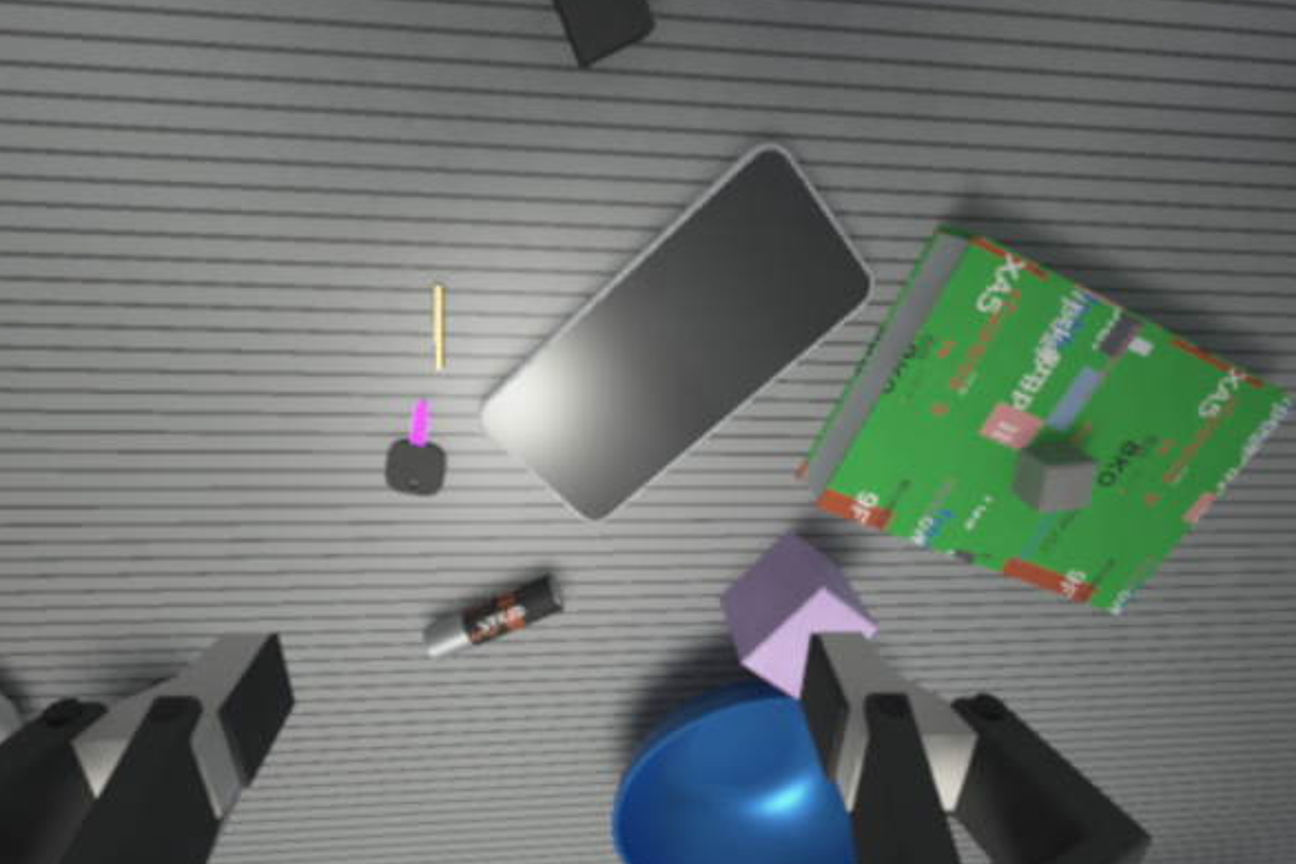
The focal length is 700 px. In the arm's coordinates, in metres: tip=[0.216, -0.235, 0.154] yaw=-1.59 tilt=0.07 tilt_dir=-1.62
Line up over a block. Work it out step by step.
Block: pixel (601, 5)
Going straight down, the gripper lands at: (551, 380)
Offset right in the picture ≈ 0.020 m
Offset up in the picture ≈ 0.123 m
Picture right, in the arm's axes = (cos(yaw), sin(yaw)) = (cos(-1.59), sin(-1.59)) = (-0.019, -1.000)
Picture up, in the arm's axes = (-sin(yaw), cos(yaw)) = (1.000, -0.019)
Move = offset right × picture right + offset up × picture up = 0.020 × (-0.019, -1.000) + 0.123 × (1.000, -0.019) = (0.123, -0.022) m
Target = tip + move = (0.216, -0.235) + (0.123, -0.022) = (0.339, -0.257) m
Length of the move = √(0.123² + (-0.022)²) = 0.125 m
Already lined up (within 0.02 m)? 0.125 ≥ 0.02, so no
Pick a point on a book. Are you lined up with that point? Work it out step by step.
Book: pixel (1026, 382)
Going straight down, the gripper lands at: (551, 380)
Offset right in the picture ≈ 0.190 m
Offset up in the picture ≈ 0.003 m
Picture right, in the arm's axes = (cos(yaw), sin(yaw)) = (cos(-1.59), sin(-1.59)) = (-0.019, -1.000)
Picture up, in the arm's axes = (-sin(yaw), cos(yaw)) = (1.000, -0.019)
Move = offset right × picture right + offset up × picture up = 0.190 × (-0.019, -1.000) + 0.003 × (1.000, -0.019) = (-0.001, -0.190) m
Target = tip + move = (0.216, -0.235) + (-0.001, -0.190) = (0.215, -0.425) m
Length of the move = √((-0.001)² + (-0.190)²) = 0.190 m
Lined up (within 0.02 m)? 0.190 ≥ 0.02, so no
